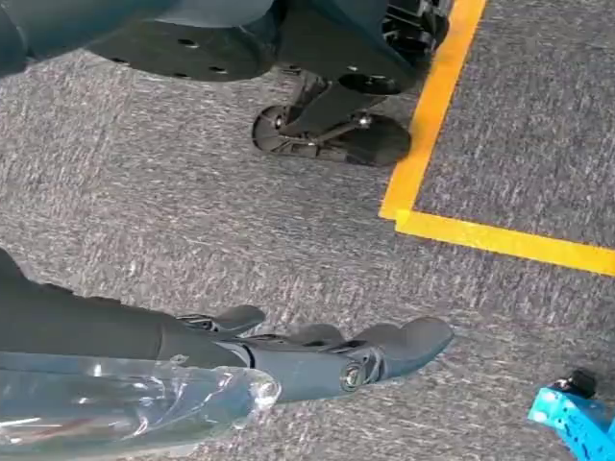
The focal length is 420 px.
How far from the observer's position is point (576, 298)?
1.777 ft

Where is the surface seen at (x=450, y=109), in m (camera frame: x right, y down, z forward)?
(0.207, -0.176, 0.598)

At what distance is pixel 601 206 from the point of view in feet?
1.80

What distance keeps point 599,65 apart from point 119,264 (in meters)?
0.77

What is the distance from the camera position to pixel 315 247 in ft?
2.03

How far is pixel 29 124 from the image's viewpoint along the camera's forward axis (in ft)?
2.40

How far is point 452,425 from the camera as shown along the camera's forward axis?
0.57 metres

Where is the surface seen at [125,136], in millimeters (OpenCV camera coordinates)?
(-301, -155, 695)

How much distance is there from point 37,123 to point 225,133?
0.35m

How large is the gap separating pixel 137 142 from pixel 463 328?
1.917ft

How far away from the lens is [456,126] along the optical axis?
59.3 centimetres

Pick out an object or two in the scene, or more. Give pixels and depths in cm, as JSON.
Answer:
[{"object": "grey carpet floor", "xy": [198, 231], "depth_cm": 65.7}]

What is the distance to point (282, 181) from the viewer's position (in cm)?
63.5

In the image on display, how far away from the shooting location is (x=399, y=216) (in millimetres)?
601

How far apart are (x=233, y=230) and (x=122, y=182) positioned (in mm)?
212
